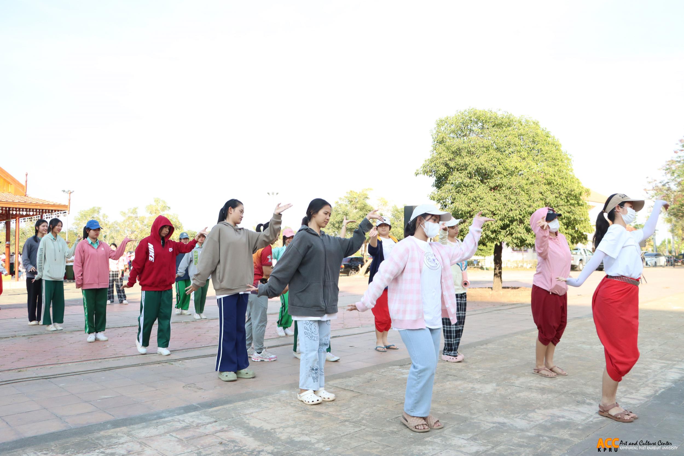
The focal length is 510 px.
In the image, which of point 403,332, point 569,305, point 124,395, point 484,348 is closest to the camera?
point 403,332

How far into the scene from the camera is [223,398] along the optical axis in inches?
189

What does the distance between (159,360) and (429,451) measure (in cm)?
432

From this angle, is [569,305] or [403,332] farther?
[569,305]

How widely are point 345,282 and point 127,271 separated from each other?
13.1 metres

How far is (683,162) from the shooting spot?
27828 millimetres

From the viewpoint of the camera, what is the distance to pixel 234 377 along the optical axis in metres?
5.53

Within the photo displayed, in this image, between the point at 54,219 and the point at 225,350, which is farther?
the point at 54,219

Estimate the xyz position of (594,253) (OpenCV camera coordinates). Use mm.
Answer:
(2194, 217, 4410)

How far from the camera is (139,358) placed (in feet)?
22.1

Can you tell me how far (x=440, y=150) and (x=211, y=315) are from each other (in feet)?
27.7

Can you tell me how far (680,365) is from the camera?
244 inches

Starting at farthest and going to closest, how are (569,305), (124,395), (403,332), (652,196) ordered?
(652,196) → (569,305) → (124,395) → (403,332)

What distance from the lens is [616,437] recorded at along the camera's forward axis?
3.76 meters

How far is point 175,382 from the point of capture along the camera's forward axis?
5.48m

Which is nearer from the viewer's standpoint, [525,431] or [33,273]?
[525,431]

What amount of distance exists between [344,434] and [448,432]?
2.62ft

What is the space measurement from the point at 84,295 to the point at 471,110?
12354mm

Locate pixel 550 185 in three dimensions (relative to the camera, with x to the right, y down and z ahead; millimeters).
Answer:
(6274, -1266, 15312)

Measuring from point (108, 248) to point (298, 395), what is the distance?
5.36m

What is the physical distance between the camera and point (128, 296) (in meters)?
17.1

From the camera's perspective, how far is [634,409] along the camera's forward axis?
14.6 feet

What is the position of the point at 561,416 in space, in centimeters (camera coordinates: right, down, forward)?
(185, 158, 427)
